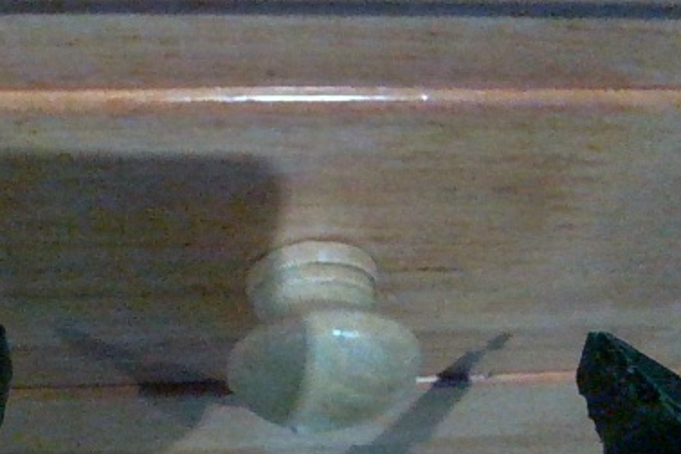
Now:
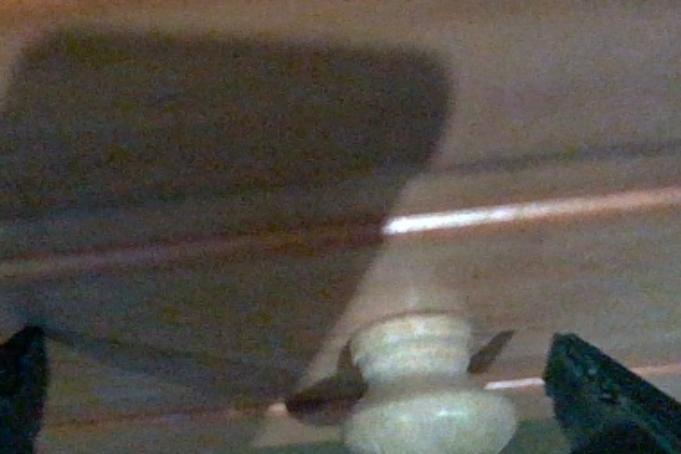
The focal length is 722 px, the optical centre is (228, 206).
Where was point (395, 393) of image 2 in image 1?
moved
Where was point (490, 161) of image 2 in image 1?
moved
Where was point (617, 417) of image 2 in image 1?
on the gripper
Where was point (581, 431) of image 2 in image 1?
on the gripper
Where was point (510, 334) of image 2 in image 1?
moved
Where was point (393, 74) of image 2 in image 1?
moved
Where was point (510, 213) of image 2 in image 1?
moved
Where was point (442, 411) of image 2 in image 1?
moved
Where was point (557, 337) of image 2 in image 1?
on the gripper
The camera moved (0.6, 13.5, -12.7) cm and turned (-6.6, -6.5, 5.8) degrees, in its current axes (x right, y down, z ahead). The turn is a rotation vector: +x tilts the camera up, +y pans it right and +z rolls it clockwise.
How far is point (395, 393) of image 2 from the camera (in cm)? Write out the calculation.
In image 1: it moved, so can't triangulate
Depth ~ 9.2 cm
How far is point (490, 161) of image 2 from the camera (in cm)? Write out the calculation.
In image 1: it moved, so can't triangulate
Depth ~ 6.9 cm
